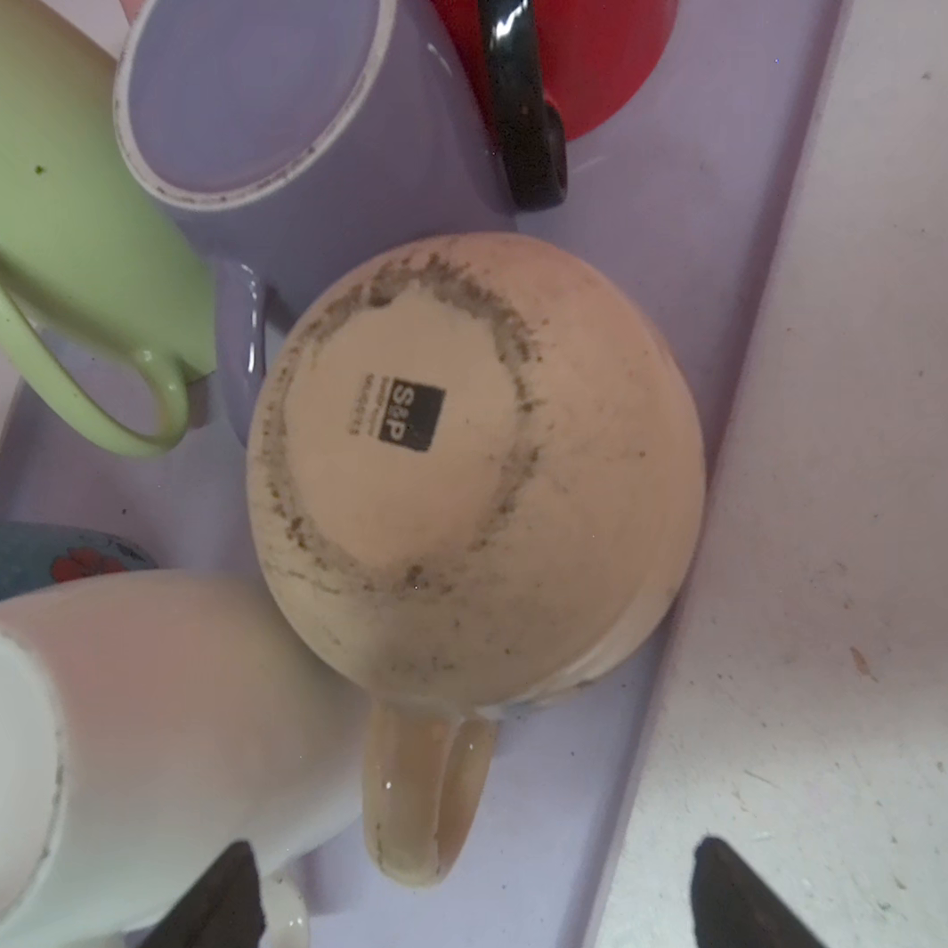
Input: If depth is the z coordinate along the optical axis, pointing away from the lens, is the depth of the white cup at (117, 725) higher than that of the red mug at (562, 60)?
Output: No
Input: Dragging both straight at the camera, does the white cup reach it before the red mug at (562, 60)?
Output: Yes
Input: Would light from a torch held at the white cup have to travel right or left across the picture to reach the red mug at (562, 60)?
Output: Right
Input: After a vertical cut through the gripper's center, which piece, right or left, should I keep to get rid of the white cup?
Output: Right
Input: Treating the image as a 2D array with row 0 at the bottom, is the white cup in a higher-numbered row than the lavender mug at (300, 131)?
Output: No
Input: Which way should I push the lavender mug at (300, 131) to get it farther from the red mug at (562, 60): right or left, from the camera's view?
Output: Left
